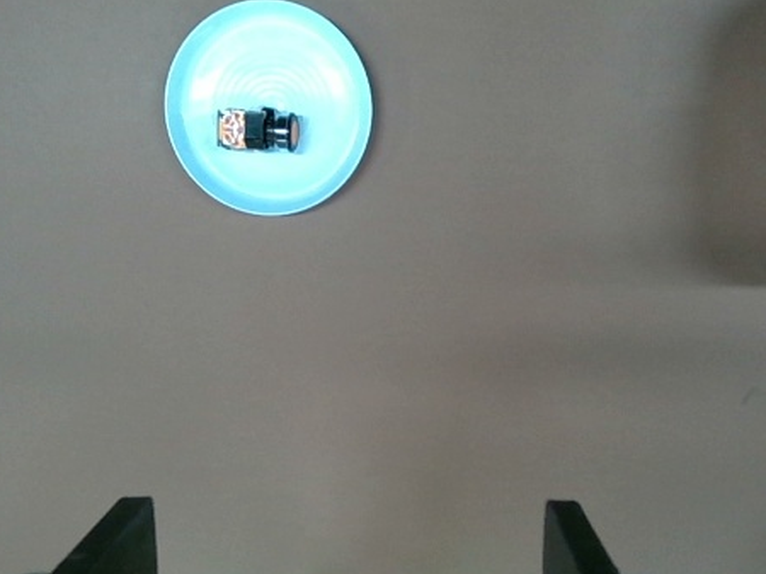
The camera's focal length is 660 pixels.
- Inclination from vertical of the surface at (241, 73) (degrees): 88
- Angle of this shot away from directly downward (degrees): 13
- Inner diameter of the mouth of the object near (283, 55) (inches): 7
